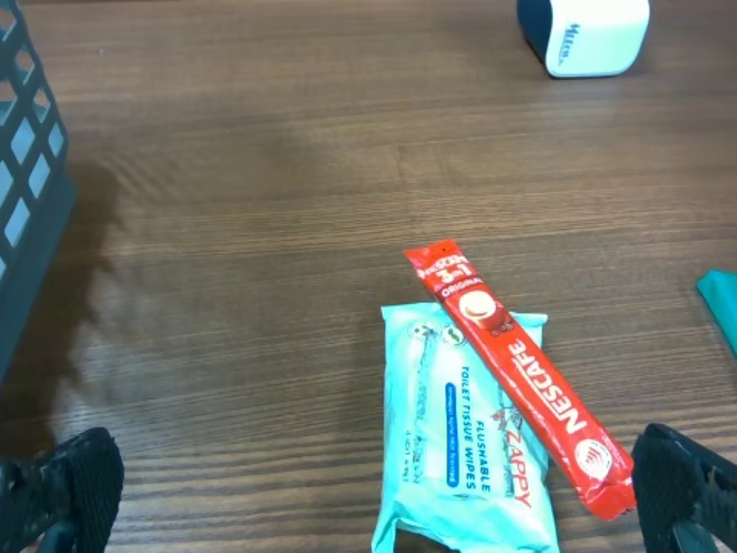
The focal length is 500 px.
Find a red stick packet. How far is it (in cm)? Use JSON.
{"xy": [594, 461], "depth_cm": 19.8}
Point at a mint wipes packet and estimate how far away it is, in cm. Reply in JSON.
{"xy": [464, 493], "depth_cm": 18.9}
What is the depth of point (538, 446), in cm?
20.8
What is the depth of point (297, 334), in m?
0.272
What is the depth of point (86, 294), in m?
0.283
